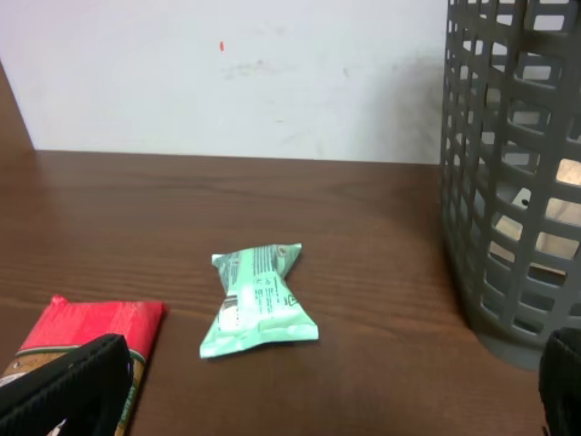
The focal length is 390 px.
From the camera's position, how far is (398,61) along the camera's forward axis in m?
0.542

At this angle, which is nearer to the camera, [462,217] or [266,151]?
[462,217]

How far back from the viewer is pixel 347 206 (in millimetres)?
508

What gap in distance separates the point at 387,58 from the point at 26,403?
0.570 metres

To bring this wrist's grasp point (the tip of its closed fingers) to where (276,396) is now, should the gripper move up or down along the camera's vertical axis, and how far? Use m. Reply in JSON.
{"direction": "down", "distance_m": 0.092}

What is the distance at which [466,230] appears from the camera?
29.3 cm

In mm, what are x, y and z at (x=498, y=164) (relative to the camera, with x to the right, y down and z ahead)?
(121, -32, 222)

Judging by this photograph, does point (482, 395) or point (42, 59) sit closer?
point (482, 395)

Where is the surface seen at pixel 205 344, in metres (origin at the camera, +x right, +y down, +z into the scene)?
(-0.064, 0.095, 0.300)

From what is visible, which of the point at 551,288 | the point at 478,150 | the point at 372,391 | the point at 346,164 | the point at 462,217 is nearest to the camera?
the point at 551,288

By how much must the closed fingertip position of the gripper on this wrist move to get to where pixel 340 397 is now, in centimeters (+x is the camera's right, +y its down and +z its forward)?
(3.0, 9.2, 17.8)

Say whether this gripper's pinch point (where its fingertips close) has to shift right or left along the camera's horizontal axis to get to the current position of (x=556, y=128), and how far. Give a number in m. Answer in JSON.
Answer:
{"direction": "right", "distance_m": 0.123}

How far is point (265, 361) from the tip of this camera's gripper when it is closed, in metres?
0.225

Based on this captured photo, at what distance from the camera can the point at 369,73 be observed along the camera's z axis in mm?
558

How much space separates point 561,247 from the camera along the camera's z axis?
0.219 meters

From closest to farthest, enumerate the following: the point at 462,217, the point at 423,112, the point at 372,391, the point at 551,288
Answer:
1. the point at 551,288
2. the point at 372,391
3. the point at 462,217
4. the point at 423,112

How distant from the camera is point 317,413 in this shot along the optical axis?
264 millimetres

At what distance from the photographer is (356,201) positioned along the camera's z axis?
1.707ft

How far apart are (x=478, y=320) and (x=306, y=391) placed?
0.145 m

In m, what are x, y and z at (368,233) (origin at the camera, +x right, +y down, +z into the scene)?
(0.091, 0.017, 0.452)

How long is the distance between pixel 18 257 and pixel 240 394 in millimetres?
316

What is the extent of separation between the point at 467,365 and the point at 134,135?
611 millimetres

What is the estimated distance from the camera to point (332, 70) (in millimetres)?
565

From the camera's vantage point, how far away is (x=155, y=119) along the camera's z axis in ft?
2.153

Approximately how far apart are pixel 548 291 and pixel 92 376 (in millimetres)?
250

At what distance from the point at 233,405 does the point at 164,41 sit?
52.0 centimetres
